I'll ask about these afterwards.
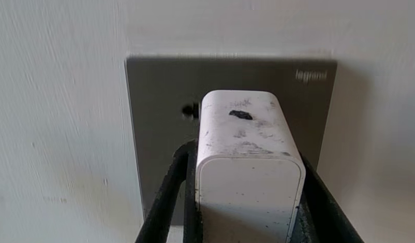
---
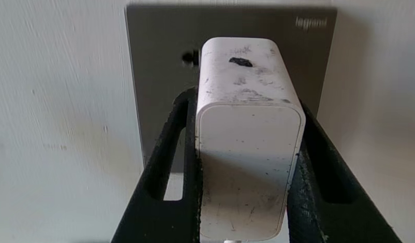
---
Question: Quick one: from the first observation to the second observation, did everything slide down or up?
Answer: up

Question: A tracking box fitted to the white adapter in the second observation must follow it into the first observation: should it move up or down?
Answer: down

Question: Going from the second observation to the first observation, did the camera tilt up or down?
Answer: up

